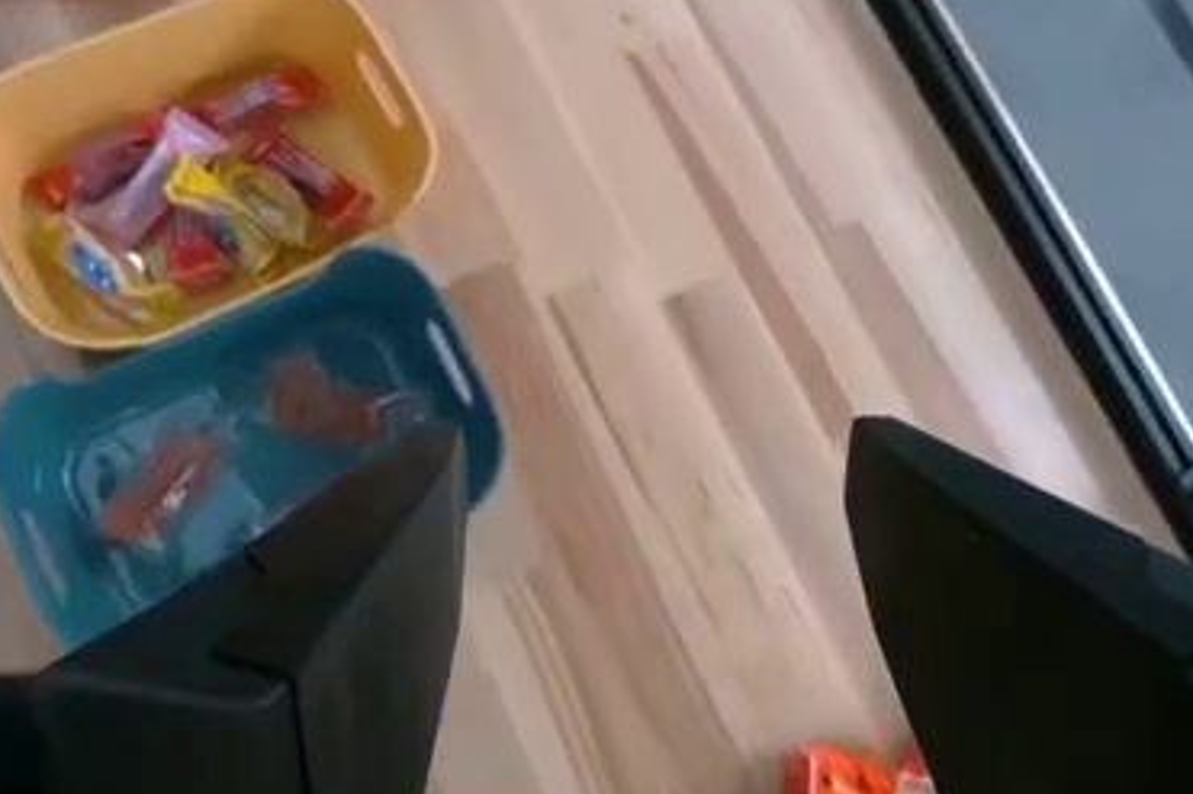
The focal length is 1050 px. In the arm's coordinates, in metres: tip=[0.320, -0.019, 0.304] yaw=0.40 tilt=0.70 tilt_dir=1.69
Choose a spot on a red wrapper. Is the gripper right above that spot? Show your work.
Red wrapper: at (336, 197)
Where the gripper would land: (411, 574)
Offset right in the picture ≈ -0.039 m
Offset up in the picture ≈ 0.145 m
Picture right, in the arm's axes = (cos(yaw), sin(yaw)) = (cos(0.40), sin(0.40)) = (0.921, 0.389)
Picture up, in the arm's axes = (-sin(yaw), cos(yaw)) = (-0.389, 0.921)
Move = offset right · picture right + offset up · picture up = -0.039 · (0.921, 0.389) + 0.145 · (-0.389, 0.921) = (-0.092, 0.118) m
Goal = tip + move = (0.320, -0.019) + (-0.092, 0.118) = (0.228, 0.099) m
Length of the move = √((-0.092)² + 0.118²) = 0.150 m
Lined up (within 0.02 m)? 0.150 ≥ 0.02, so no
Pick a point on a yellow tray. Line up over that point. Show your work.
Yellow tray: at (284, 20)
Where the gripper would land: (411, 574)
Offset right in the picture ≈ -0.064 m
Offset up in the picture ≈ 0.209 m
Picture right, in the arm's axes = (cos(yaw), sin(yaw)) = (cos(0.40), sin(0.40)) = (0.921, 0.389)
Picture up, in the arm's axes = (-sin(yaw), cos(yaw)) = (-0.389, 0.921)
Move = offset right · picture right + offset up · picture up = -0.064 · (0.921, 0.389) + 0.209 · (-0.389, 0.921) = (-0.140, 0.168) m
Goal = tip + move = (0.320, -0.019) + (-0.140, 0.168) = (0.180, 0.149) m
Length of the move = √((-0.140)² + 0.168²) = 0.219 m
Lined up before the move (within 0.02 m)? 0.219 ≥ 0.02, so no
